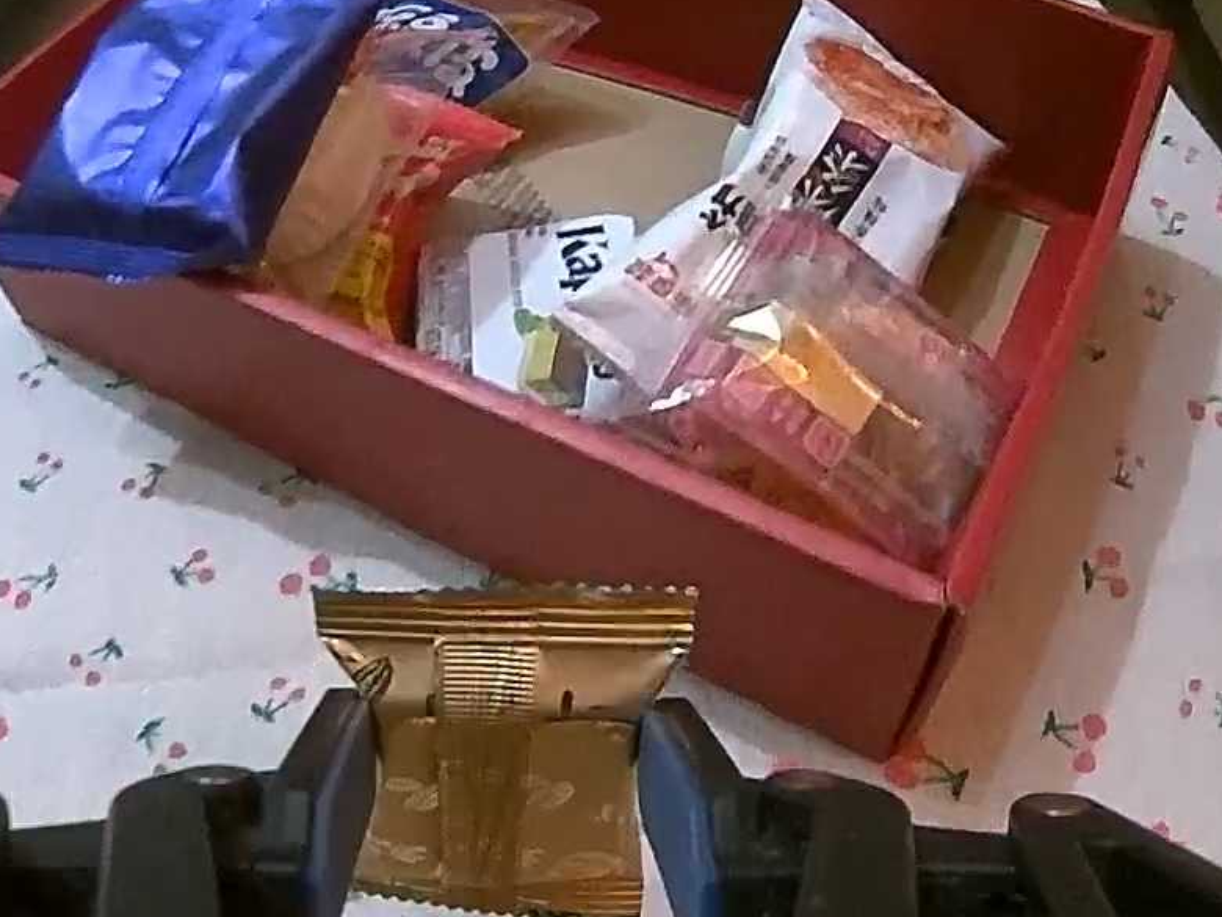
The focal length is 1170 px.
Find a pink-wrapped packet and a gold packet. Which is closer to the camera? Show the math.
Pink-wrapped packet: pixel (823, 384), depth ~ 23.5 cm
Gold packet: pixel (509, 695), depth ~ 14.3 cm
Compare the depths: 14.3 < 23.5
Answer: gold packet
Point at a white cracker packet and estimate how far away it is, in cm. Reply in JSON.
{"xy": [859, 143], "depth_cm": 27.4}
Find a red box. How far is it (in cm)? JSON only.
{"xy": [815, 624], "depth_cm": 20.1}
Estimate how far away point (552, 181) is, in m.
0.345
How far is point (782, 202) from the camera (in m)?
0.262
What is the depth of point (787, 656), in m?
0.217
